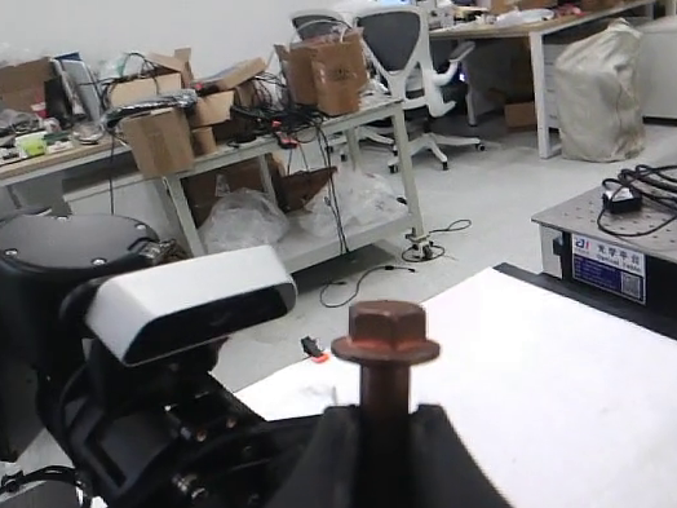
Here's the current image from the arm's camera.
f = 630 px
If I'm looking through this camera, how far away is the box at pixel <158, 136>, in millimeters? 2292 millimeters or so.
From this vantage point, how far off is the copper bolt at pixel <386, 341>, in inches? Around 4.3 inches.
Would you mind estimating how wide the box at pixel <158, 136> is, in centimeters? 21.7 centimeters or so.
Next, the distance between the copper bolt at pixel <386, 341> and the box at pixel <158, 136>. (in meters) The distance is about 2.392 meters.
